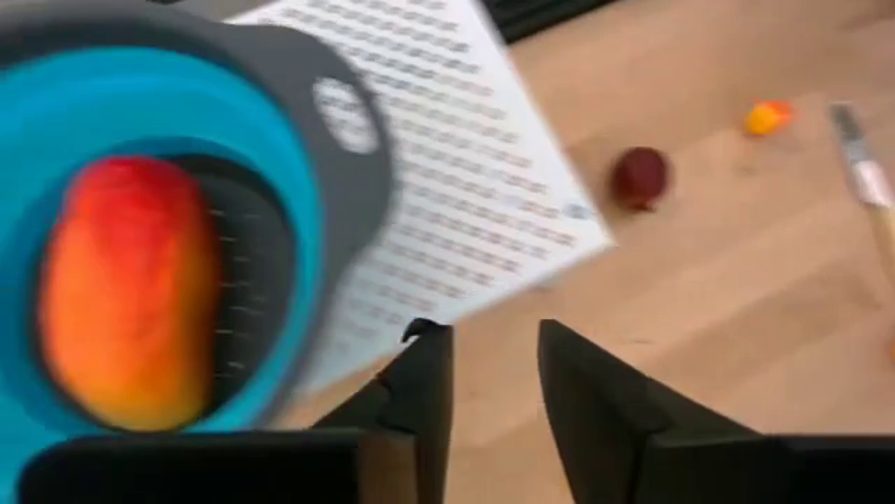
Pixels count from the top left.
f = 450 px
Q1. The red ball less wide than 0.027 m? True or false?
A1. False

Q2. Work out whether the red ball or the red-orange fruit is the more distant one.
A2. red ball

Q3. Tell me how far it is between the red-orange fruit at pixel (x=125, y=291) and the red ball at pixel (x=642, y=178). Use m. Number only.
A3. 0.335

